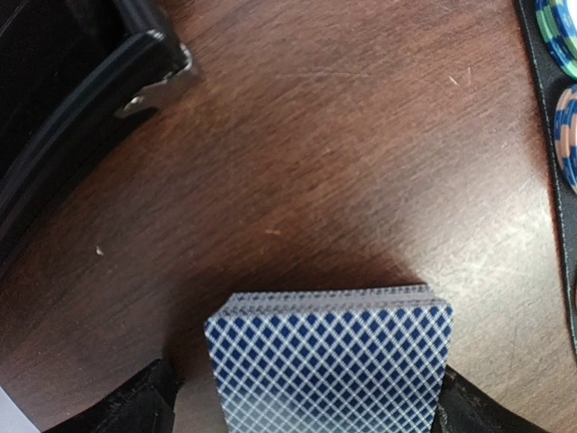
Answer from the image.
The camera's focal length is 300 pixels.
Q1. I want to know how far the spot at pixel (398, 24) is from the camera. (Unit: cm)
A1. 7.0

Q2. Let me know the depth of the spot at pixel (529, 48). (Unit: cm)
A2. 6.7

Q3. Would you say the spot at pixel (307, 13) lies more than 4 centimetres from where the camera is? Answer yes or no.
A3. yes

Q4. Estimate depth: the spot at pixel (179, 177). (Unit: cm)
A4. 8.0

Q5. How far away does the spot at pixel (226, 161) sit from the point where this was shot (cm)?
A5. 7.9

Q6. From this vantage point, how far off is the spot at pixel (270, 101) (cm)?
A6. 7.5

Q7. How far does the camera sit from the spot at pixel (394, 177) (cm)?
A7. 7.9

